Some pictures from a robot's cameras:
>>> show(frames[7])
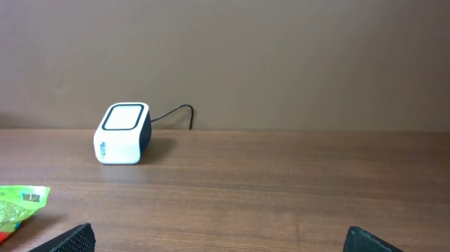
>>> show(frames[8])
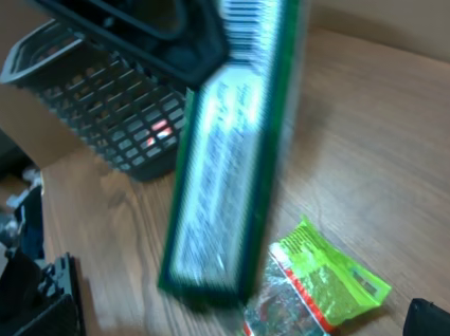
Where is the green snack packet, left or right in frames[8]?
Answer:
right
